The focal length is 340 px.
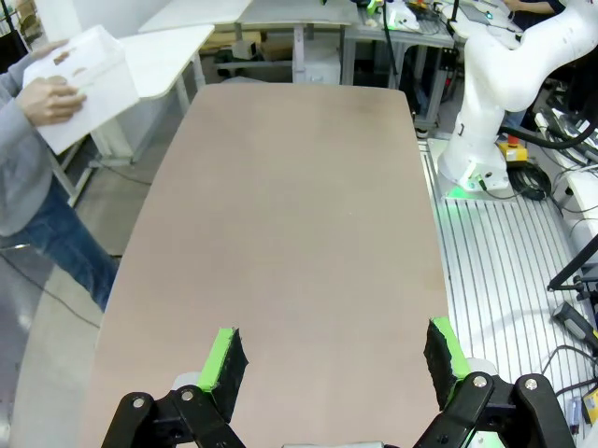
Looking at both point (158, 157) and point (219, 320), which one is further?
point (158, 157)

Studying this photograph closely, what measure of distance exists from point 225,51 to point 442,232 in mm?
2336

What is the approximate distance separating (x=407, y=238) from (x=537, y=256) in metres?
0.442

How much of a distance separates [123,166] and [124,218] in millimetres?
486

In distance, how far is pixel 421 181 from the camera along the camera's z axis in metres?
0.695

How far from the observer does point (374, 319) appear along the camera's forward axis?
0.525m

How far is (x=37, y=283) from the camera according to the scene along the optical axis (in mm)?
1550

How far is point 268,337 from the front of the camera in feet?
1.679

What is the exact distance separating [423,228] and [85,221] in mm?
1947

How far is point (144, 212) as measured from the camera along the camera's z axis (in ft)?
2.178

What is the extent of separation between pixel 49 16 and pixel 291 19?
1.345 m

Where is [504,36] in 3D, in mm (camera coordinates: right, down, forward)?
(1237, -1183, 1545)

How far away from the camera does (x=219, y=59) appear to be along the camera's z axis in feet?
7.820

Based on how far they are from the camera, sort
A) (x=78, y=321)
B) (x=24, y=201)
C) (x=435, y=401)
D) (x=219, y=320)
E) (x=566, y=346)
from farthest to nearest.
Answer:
(x=78, y=321) → (x=24, y=201) → (x=566, y=346) → (x=219, y=320) → (x=435, y=401)

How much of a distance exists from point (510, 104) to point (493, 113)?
8.8 cm

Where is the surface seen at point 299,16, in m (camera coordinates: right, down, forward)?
(-0.004, -1.131, 1.531)

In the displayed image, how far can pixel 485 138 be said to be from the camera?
2.433 ft

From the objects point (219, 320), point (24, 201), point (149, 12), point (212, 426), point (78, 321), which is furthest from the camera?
point (149, 12)

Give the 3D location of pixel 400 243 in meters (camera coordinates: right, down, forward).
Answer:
(0.185, 0.021, 0.607)

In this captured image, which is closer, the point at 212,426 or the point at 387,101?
the point at 212,426

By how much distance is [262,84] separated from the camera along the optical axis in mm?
933

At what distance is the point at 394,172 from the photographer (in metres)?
0.711

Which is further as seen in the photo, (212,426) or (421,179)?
(421,179)
